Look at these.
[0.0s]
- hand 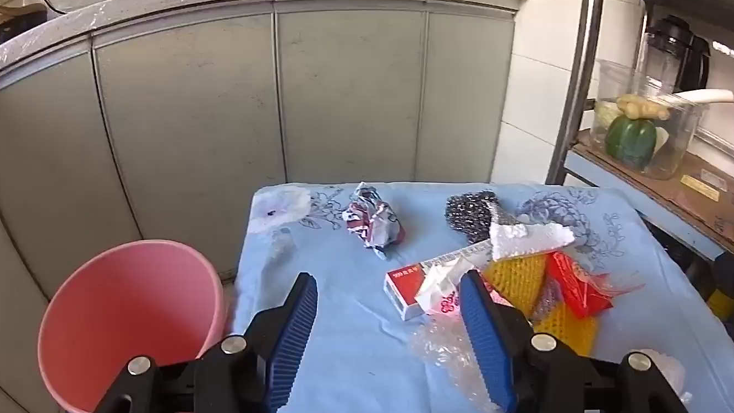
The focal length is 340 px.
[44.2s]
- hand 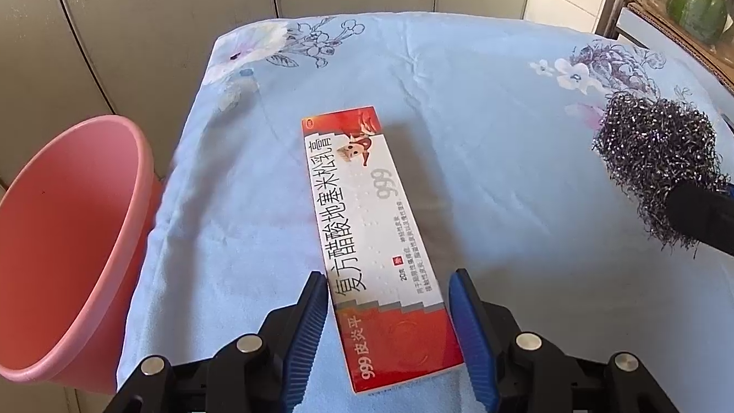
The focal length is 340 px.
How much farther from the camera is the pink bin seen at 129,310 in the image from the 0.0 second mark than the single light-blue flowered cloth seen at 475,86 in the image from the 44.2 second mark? 7.5 centimeters
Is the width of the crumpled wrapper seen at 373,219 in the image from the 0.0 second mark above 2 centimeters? yes
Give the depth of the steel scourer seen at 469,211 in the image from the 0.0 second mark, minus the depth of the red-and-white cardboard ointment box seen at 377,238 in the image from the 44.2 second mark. 22.6 centimeters
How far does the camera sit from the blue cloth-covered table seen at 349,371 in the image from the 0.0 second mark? approx. 23.2 centimeters
